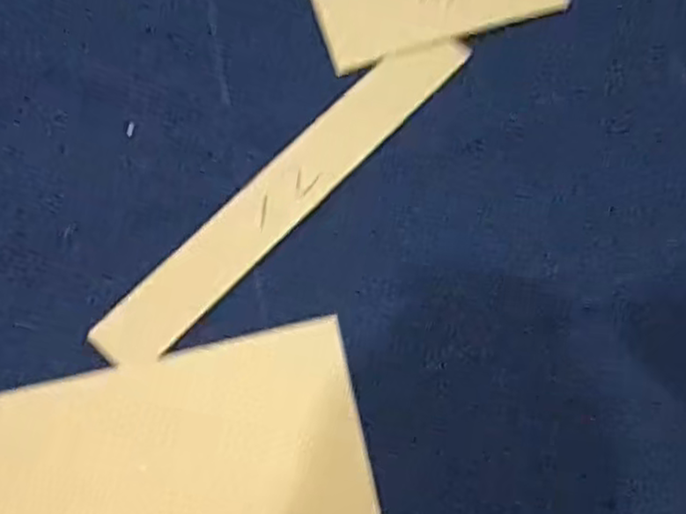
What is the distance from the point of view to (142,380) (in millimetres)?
530

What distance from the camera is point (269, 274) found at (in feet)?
1.788

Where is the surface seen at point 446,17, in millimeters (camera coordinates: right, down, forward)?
(88, -203, 594)

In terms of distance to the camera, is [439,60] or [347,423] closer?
[347,423]

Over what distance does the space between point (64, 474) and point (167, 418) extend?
81 mm

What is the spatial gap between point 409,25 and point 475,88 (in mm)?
77

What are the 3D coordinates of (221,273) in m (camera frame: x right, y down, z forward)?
(-0.091, 0.013, 0.540)

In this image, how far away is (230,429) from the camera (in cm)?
51.9

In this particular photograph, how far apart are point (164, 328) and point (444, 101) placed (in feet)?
0.941

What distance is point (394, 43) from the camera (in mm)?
588

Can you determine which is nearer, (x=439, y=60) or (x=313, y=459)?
(x=313, y=459)

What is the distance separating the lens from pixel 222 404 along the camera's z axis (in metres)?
0.526

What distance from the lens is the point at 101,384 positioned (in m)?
0.532

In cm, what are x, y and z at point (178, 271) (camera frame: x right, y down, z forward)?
(-12.3, 1.1, 53.9)

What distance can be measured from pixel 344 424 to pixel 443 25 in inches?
13.38

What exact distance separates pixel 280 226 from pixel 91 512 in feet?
0.812

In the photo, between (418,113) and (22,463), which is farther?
(418,113)

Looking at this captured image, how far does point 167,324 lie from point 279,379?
0.306 ft

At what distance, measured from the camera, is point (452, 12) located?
1.952 ft

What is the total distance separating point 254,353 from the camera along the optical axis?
53.0 cm

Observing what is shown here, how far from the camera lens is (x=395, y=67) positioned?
1.900 feet
